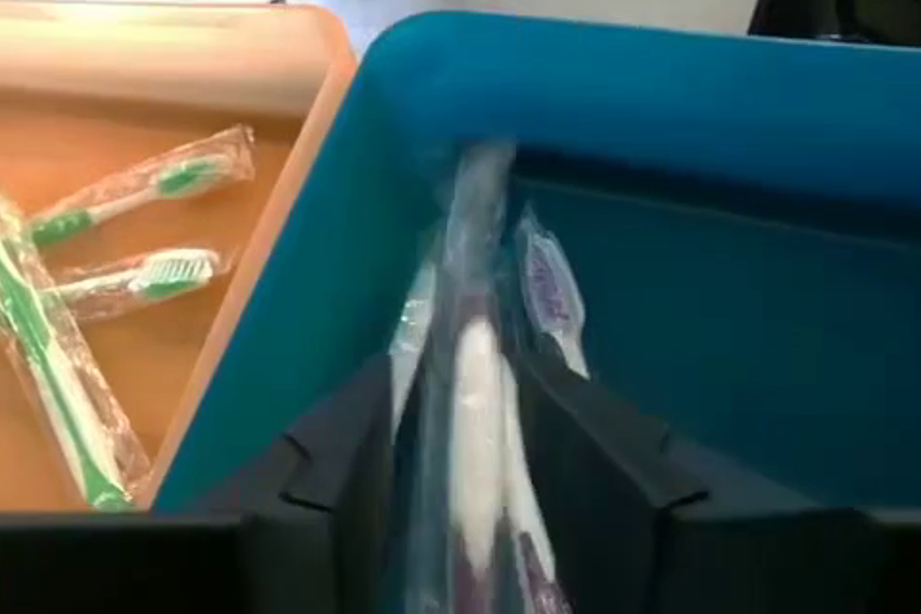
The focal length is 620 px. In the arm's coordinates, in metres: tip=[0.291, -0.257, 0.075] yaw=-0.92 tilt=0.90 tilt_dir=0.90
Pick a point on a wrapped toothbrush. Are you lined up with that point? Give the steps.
Wrapped toothbrush: pixel (474, 384)
Spot straight below the gripper: (511, 443)
Error right in the image ≈ -0.009 m
Error up in the image ≈ 0.016 m
Image right, in the arm's axes = (cos(yaw), sin(yaw)) = (cos(-0.92), sin(-0.92)) = (0.606, -0.796)
Image up, in the arm's axes = (-sin(yaw), cos(yaw)) = (0.796, 0.606)
Move = error right · image right + error up · image up = -0.009 · (0.606, -0.796) + 0.016 · (0.796, 0.606) = (0.007, 0.017) m
Goal = tip + move = (0.291, -0.257) + (0.007, 0.017) = (0.298, -0.240) m
Distance to move = √(0.007² + 0.017²) = 0.018 m
Lined up (within 0.02 m)? 0.018 < 0.02, so yes
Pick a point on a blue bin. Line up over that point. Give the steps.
Blue bin: pixel (778, 288)
Spot straight below the gripper: (511, 443)
Error right in the image ≈ 0.076 m
Error up in the image ≈ 0.045 m
Image right, in the arm's axes = (cos(yaw), sin(yaw)) = (cos(-0.92), sin(-0.92)) = (0.606, -0.796)
Image up, in the arm's axes = (-sin(yaw), cos(yaw)) = (0.796, 0.606)
Move = error right · image right + error up · image up = 0.076 · (0.606, -0.796) + 0.045 · (0.796, 0.606) = (0.082, -0.033) m
Goal = tip + move = (0.291, -0.257) + (0.082, -0.033) = (0.373, -0.290) m
Distance to move = √(0.082² + (-0.033)²) = 0.088 m
Lined up before the move (within 0.02 m)? 0.088 ≥ 0.02, so no
